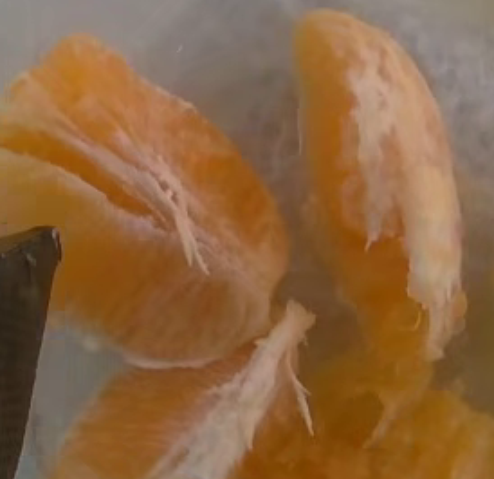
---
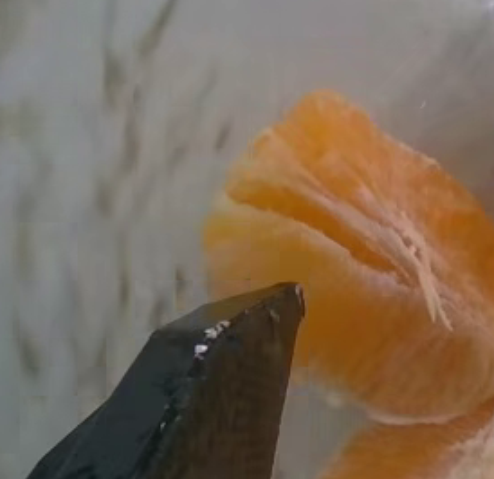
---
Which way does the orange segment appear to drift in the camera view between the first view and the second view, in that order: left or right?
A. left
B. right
B
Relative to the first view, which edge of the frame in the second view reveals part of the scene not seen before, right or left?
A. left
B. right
A
